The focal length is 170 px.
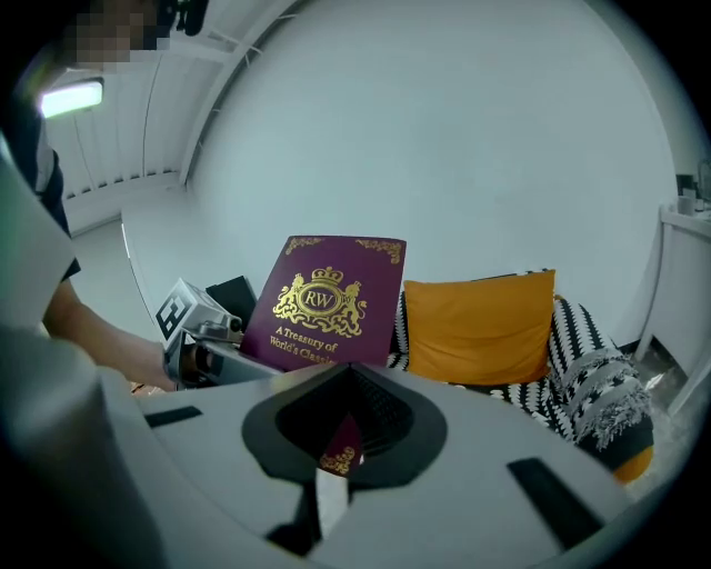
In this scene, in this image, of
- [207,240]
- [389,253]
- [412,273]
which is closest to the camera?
[389,253]

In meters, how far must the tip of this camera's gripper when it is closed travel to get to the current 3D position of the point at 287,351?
0.06

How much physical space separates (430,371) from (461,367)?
0.12 metres

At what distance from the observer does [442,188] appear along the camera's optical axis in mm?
537

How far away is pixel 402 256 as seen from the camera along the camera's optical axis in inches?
5.70

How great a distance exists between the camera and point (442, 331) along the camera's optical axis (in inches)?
20.24

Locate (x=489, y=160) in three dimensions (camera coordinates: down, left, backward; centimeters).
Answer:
(-42.6, -48.0, -41.3)

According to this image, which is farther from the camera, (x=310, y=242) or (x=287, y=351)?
(x=310, y=242)

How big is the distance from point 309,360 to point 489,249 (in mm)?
706

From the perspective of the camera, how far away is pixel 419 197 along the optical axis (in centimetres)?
59.3

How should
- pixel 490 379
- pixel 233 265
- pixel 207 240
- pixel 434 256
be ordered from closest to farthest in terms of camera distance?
pixel 490 379, pixel 434 256, pixel 233 265, pixel 207 240

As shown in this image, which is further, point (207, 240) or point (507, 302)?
point (207, 240)

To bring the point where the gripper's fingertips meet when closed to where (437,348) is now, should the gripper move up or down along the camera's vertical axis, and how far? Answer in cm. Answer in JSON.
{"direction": "down", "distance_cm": 17.9}

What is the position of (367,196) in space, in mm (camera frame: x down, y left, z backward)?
(-378, -63, -695)

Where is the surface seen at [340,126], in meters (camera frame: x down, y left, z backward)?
(-0.720, 0.058, -0.610)

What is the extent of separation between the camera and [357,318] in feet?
0.45

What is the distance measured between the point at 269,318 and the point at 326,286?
0.07 m

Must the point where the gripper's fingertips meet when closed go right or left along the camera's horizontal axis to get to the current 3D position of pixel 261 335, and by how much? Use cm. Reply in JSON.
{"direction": "left", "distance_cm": 8.5}

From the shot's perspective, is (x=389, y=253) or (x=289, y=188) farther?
(x=289, y=188)

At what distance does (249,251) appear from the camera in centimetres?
133.4

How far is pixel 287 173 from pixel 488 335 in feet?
4.00

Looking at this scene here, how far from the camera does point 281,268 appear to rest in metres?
0.18

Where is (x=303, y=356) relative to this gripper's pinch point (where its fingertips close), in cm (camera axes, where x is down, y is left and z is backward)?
(1.2, 3.6, -3.0)

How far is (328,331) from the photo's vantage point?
0.14 m

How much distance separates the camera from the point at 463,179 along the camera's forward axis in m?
0.49

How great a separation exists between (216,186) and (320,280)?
2040mm

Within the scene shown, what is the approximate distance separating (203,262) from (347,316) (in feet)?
9.39
